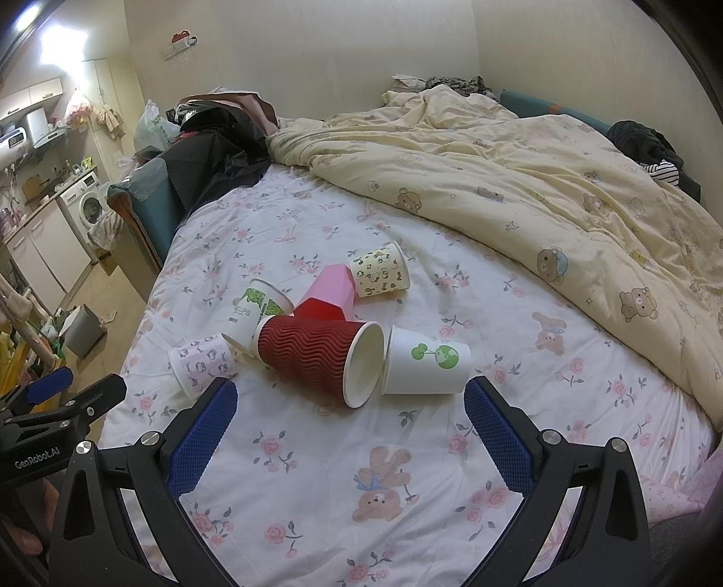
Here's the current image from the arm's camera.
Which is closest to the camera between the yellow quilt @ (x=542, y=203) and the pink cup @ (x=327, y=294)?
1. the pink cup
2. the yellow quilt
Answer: 1. the pink cup
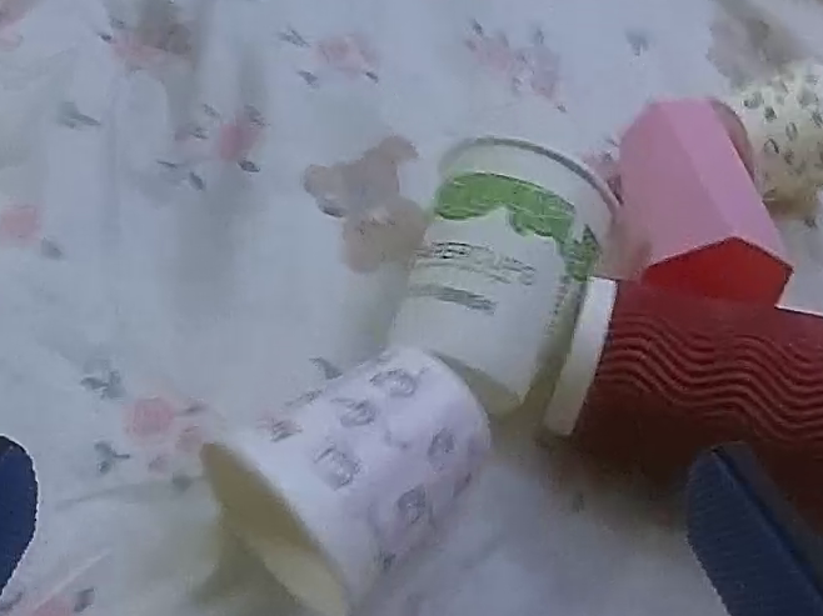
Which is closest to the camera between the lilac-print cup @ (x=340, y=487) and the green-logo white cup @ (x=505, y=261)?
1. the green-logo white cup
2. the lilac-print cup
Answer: 2. the lilac-print cup
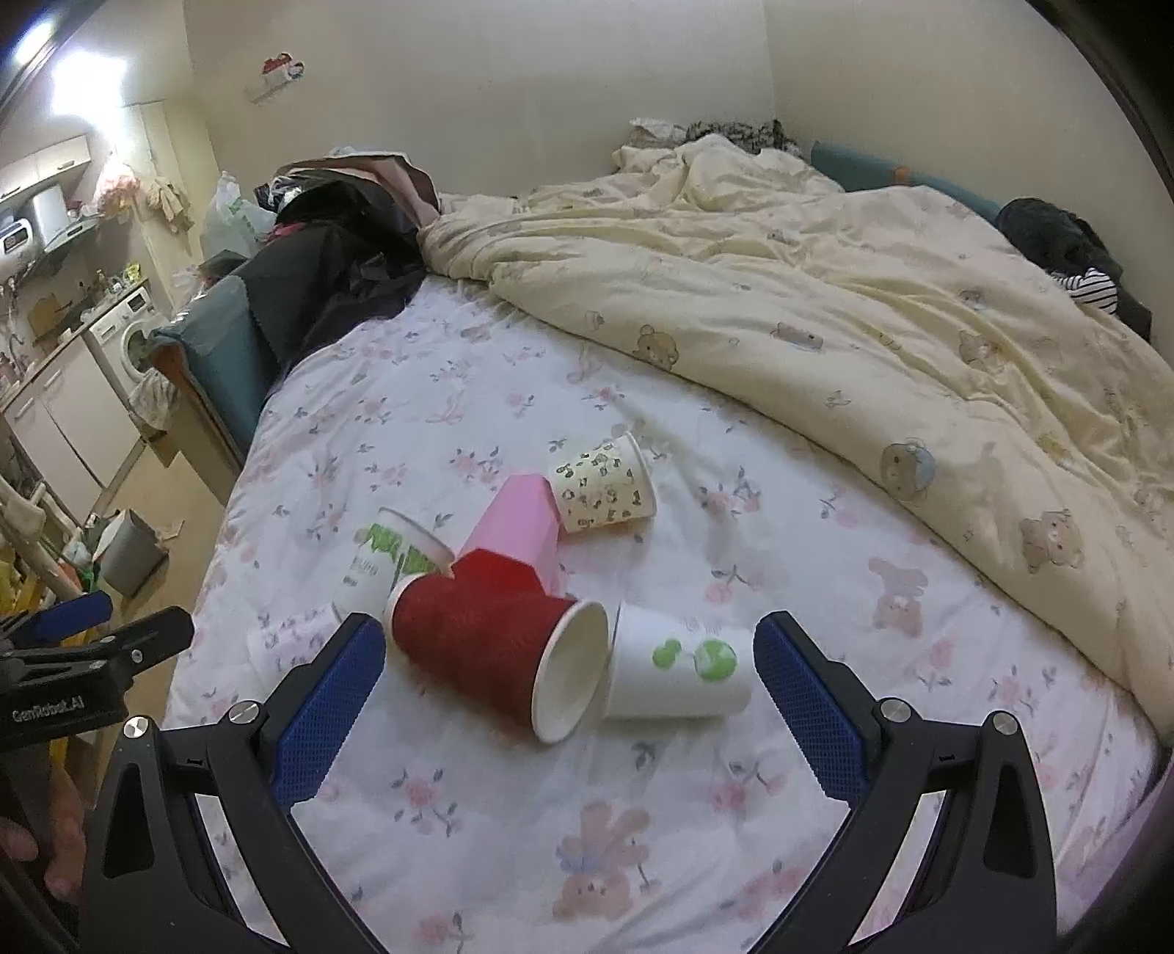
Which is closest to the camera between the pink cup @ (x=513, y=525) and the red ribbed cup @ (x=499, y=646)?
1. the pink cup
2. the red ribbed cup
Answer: 2. the red ribbed cup
